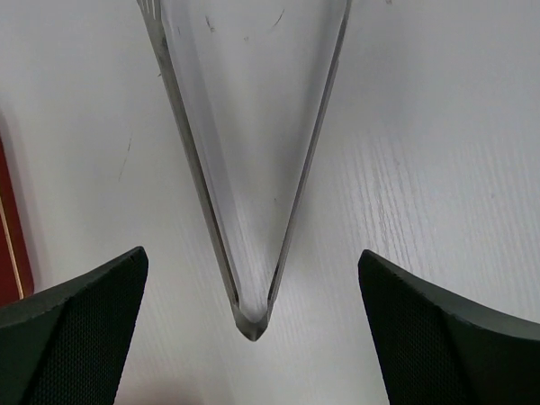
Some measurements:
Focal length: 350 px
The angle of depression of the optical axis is 82 deg.
